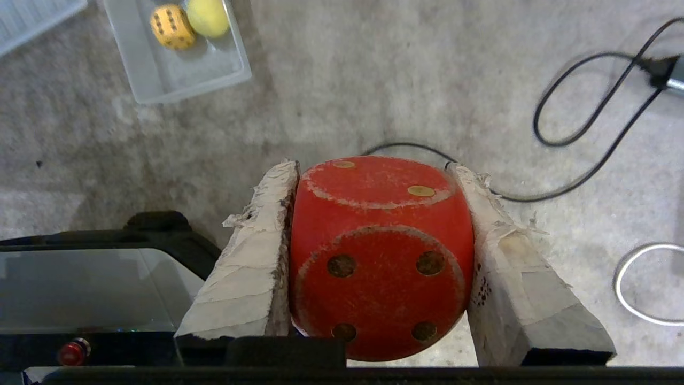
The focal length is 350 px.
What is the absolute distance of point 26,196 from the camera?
2.078 ft

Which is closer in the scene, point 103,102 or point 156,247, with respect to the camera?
point 156,247

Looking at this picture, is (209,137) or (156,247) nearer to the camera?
(156,247)

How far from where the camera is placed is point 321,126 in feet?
1.952

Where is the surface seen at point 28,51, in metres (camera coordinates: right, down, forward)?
(-0.553, -0.251, 0.602)

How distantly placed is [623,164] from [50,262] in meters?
0.843

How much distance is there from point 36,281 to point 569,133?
2.557 feet

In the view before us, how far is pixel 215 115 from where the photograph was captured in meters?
0.601

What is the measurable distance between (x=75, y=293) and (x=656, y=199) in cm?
87.9

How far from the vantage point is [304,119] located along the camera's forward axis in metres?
0.595

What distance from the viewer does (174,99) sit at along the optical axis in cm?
59.5

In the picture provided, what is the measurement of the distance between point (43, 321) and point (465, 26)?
711 millimetres

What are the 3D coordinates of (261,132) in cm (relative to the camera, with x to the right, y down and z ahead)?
(-14.2, -10.7, 60.1)

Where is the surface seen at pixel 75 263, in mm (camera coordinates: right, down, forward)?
(-293, 76, 374)

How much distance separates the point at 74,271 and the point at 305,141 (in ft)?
1.206

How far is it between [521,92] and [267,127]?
1.429 ft

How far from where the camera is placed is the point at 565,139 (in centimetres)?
58.0

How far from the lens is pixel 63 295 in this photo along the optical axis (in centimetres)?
38.1

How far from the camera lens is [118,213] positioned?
630mm

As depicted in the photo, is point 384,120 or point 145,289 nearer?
point 145,289

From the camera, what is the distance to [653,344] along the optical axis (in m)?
0.627
